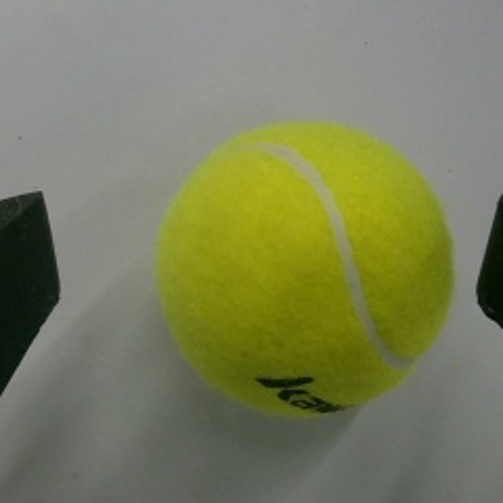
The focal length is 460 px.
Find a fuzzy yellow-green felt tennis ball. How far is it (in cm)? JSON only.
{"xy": [304, 269], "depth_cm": 7.5}
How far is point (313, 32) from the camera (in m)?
0.169
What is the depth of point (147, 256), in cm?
13.5
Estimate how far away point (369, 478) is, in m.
0.125
